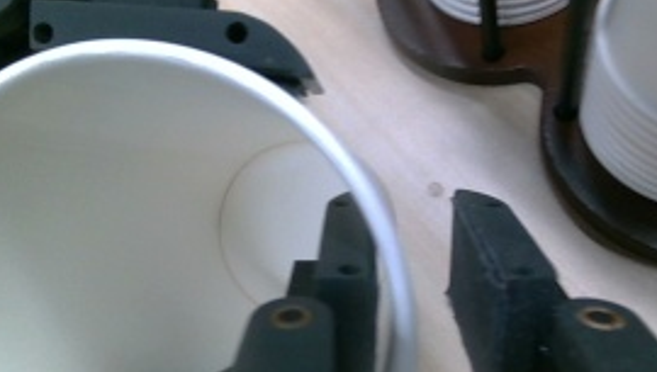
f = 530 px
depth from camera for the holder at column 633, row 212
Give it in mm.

163 millimeters

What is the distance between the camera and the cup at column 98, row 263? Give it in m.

0.12 meters

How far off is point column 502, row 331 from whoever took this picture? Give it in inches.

3 inches

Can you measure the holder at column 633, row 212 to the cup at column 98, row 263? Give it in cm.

16 centimeters

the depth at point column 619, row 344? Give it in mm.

60 millimeters

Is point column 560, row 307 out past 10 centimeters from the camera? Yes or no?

no

